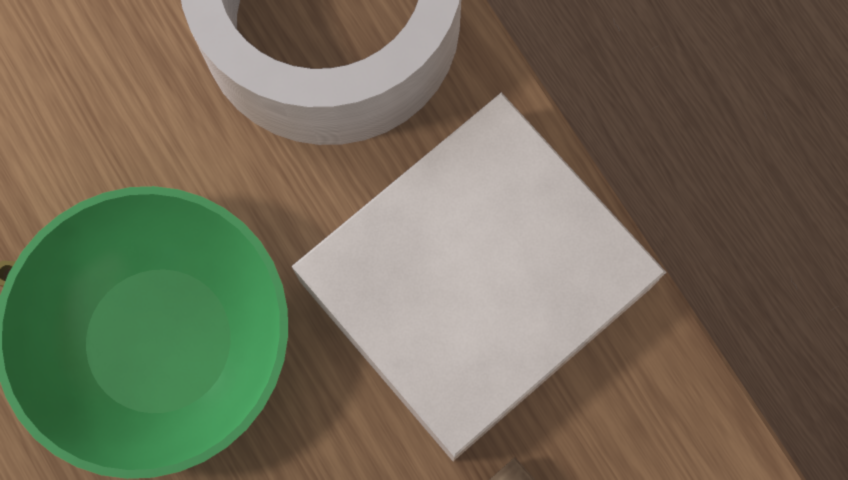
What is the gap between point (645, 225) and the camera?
1.349 metres

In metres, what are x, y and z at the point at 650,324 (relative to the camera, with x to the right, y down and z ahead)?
(0.087, 0.032, 0.498)

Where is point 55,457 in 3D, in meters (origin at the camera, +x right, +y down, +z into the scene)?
(-0.139, 0.082, 0.488)

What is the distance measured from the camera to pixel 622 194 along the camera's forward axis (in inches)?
53.40

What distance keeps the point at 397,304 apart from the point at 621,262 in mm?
82

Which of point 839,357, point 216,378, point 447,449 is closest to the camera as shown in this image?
point 447,449

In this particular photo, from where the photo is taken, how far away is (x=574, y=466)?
486 mm

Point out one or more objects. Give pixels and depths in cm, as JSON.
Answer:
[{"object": "bowl", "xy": [141, 332], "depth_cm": 49.4}]

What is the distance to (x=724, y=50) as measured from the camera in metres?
1.390

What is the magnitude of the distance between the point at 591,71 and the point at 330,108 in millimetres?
950

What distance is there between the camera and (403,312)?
0.465 meters

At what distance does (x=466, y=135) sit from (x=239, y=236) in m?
0.091

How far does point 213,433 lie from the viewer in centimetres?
46.8

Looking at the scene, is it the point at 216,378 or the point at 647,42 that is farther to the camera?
the point at 647,42

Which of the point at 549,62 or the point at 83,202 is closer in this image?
the point at 83,202

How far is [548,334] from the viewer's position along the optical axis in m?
0.463

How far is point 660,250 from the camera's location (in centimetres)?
134.4

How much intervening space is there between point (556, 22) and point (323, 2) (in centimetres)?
90.1
